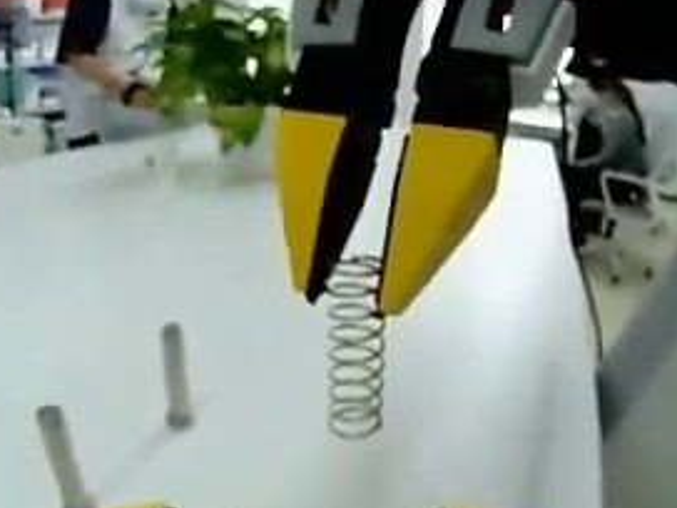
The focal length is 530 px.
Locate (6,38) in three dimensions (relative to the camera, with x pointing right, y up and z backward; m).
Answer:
(-2.538, 1.681, -3.240)

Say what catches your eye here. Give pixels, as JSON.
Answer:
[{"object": "spring", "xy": [354, 349]}]

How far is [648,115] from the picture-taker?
3.382 metres

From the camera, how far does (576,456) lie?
0.827 feet

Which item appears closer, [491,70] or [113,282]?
[491,70]

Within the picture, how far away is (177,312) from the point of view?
403 millimetres

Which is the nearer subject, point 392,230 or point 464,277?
point 392,230

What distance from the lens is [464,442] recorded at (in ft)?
0.878

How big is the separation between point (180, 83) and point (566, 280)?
0.646 meters

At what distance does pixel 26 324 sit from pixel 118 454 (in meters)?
0.188

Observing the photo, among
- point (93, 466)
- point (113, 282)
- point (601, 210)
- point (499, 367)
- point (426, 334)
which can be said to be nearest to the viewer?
point (93, 466)

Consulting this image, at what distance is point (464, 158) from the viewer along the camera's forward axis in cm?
12.1

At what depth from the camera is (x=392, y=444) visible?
26.4cm

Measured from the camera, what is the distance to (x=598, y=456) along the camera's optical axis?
0.251 m

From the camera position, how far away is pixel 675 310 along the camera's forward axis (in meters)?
0.289

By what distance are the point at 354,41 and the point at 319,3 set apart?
2.0cm

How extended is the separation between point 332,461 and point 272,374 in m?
0.089

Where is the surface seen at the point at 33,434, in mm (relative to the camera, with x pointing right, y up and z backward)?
(-167, -99, -244)
